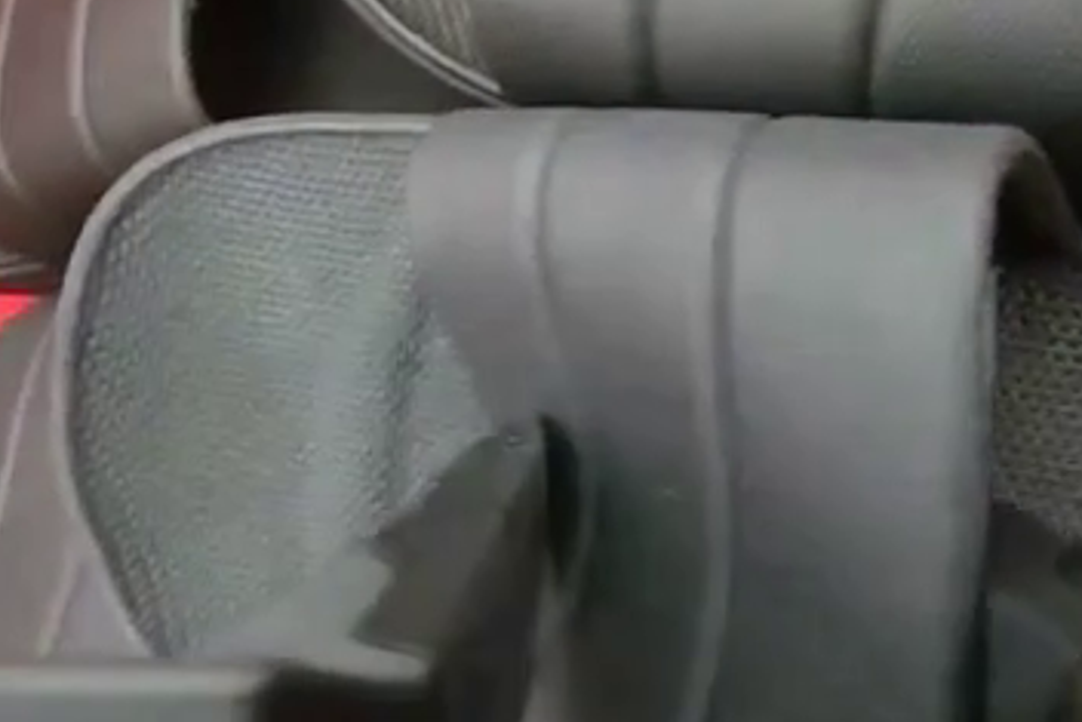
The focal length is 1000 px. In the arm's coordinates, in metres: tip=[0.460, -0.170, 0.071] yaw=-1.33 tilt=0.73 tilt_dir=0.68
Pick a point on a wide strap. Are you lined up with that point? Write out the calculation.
Wide strap: pixel (708, 274)
Where the gripper would land, going straight down: (675, 455)
Gap right in the picture: about 0.011 m
Gap up in the picture: about 0.011 m
Picture right, in the arm's axes = (cos(yaw), sin(yaw)) = (cos(-1.33), sin(-1.33)) = (0.238, -0.971)
Picture up, in the arm's axes = (-sin(yaw), cos(yaw)) = (0.971, 0.238)
Move = gap right * picture right + gap up * picture up = 0.011 * (0.238, -0.971) + 0.011 * (0.971, 0.238) = (0.013, -0.008) m
Goal = tip + move = (0.460, -0.170) + (0.013, -0.008) = (0.473, -0.178) m
Length of the move = sqrt(0.013^2 + (-0.008)^2) = 0.015 m
Lined up (within 0.02 m)? 0.015 < 0.02, so yes
